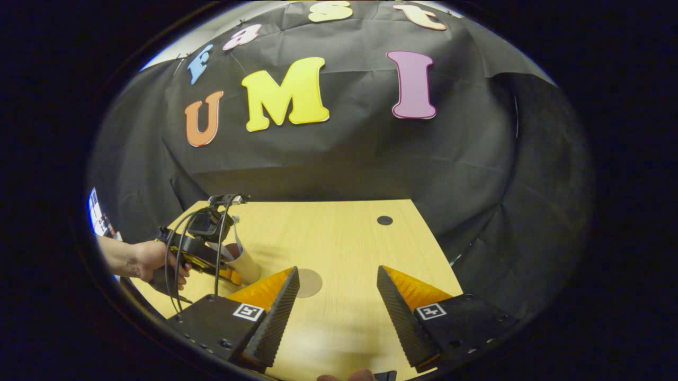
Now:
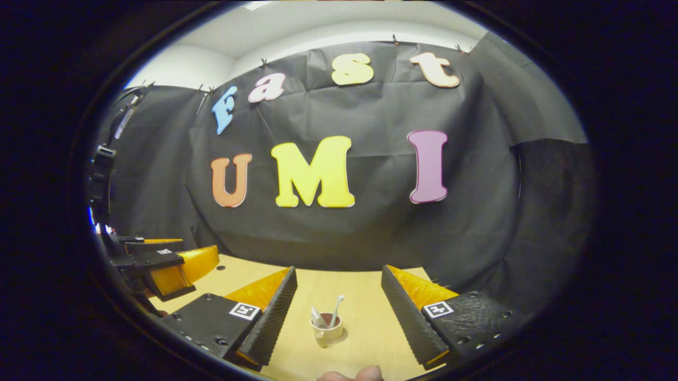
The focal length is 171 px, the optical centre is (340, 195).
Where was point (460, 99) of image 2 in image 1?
[447, 38]
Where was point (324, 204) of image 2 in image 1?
[296, 121]
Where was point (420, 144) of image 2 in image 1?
[402, 61]
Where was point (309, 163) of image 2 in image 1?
[280, 84]
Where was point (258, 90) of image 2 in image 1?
[233, 40]
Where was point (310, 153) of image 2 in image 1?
[280, 75]
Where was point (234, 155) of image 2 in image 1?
[206, 96]
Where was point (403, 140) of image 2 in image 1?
[383, 59]
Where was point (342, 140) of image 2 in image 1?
[315, 60]
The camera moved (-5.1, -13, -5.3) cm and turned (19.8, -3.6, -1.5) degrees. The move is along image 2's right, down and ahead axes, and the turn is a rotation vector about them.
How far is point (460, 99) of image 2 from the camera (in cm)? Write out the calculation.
In image 1: (447, 38)
Lens distortion: too large to triangulate
Estimated depth ≈ 50.7 cm
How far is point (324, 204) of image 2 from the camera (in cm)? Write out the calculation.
In image 1: (296, 121)
Lens distortion: too large to triangulate
Estimated depth ≈ 67.5 cm
